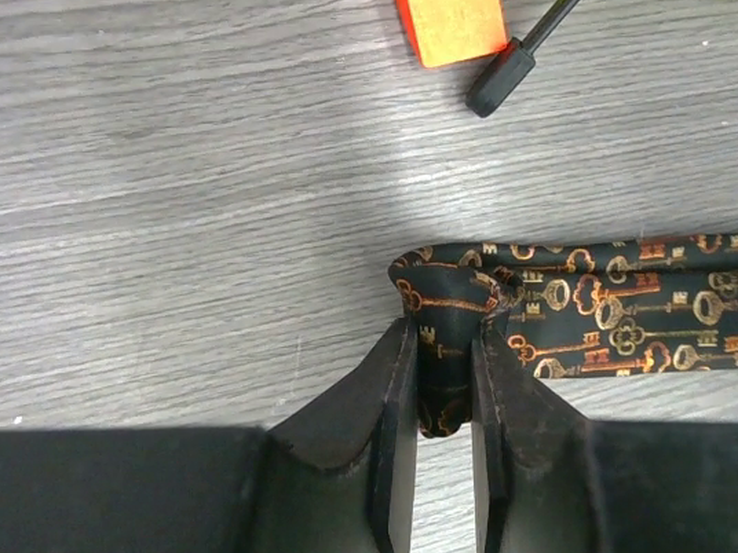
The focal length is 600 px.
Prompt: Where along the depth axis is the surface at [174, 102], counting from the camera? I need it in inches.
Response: I'd say 6.3 in.

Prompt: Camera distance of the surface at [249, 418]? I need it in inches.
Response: Looks like 7.0 in.

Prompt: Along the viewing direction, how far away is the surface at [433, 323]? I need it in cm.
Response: The depth is 13.0 cm.

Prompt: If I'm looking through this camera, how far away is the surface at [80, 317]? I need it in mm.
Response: Roughly 168 mm from the viewpoint.

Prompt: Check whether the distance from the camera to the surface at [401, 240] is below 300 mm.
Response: yes

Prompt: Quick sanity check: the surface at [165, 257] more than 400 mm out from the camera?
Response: no

